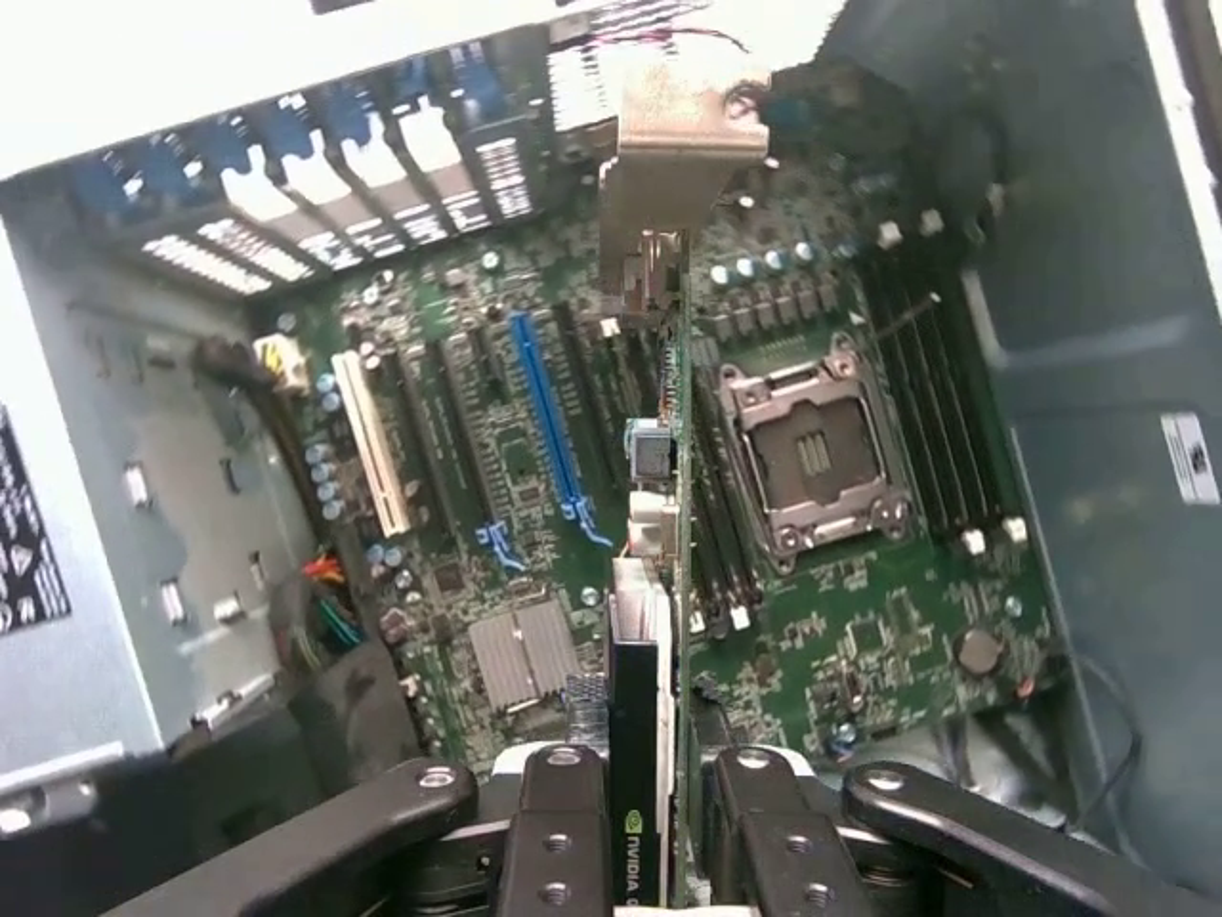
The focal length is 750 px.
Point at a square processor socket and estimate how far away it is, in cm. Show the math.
Pixel: (816, 453)
Endpoints: (790, 368), (837, 539)
Size in pixels = sqrt((837 - 790)^2 + (539 - 368)^2) = 177 px
Actual size: about 8.4 cm
Distance from the camera = focal length * actual size / size in pixels = 750 * 8.4 / 177 = 35.6 cm
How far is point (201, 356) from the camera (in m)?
0.291
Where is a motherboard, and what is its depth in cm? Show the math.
Pixel: (464, 390)
Endpoints: (341, 561), (989, 398)
Size in pixels = sqrt((989 - 341)^2 + (561 - 398)^2) = 668 px
Actual size: about 31.2 cm
Distance from the camera = focal length * actual size / size in pixels = 750 * 31.2 / 668 = 35.0 cm
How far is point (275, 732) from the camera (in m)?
0.235
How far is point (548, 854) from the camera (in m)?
0.080
